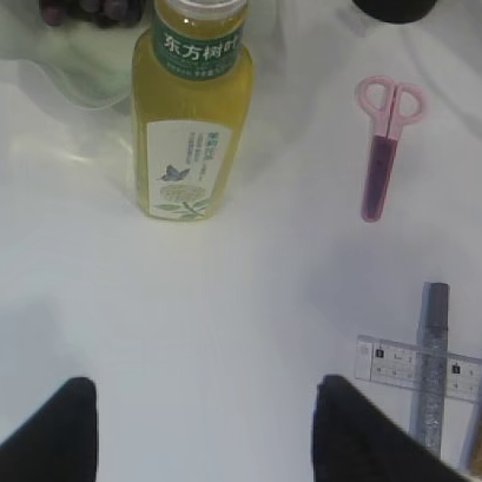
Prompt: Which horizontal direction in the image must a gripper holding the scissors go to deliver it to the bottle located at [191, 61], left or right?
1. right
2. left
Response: 2

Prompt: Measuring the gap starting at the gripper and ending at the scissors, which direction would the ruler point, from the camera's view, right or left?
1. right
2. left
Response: 1

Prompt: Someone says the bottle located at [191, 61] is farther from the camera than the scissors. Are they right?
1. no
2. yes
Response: 1

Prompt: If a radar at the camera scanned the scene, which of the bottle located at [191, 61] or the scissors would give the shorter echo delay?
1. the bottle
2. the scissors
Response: 1

